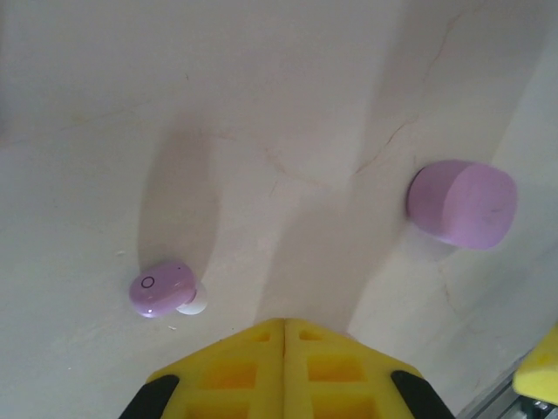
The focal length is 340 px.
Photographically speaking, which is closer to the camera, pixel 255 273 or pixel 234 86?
pixel 234 86

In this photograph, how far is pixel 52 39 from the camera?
9.1cm

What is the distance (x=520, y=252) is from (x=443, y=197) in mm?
138

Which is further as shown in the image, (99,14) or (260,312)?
(260,312)

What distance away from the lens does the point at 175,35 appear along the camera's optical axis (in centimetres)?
10.5

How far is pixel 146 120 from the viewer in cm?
10.7

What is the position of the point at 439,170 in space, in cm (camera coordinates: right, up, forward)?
(7.4, 1.8, 15.8)

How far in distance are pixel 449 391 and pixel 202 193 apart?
0.759 ft

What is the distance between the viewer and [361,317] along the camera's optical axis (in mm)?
176

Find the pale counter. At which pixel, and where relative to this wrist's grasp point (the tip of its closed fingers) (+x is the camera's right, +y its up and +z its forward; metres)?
(288, 105), offset (0.002, 0.074, 0.035)

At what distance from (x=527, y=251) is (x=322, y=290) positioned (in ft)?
0.588

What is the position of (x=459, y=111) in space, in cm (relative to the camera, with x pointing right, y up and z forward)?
(9.2, 5.0, 17.3)

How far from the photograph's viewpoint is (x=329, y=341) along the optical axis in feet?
0.251

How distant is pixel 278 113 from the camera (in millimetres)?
127

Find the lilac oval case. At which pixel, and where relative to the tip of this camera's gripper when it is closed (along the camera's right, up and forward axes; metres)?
(462, 203), offset (0.079, 0.037, 0.057)

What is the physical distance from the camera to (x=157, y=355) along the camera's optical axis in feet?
0.420

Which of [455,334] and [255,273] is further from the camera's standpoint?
[455,334]

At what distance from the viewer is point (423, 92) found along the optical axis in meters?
0.158
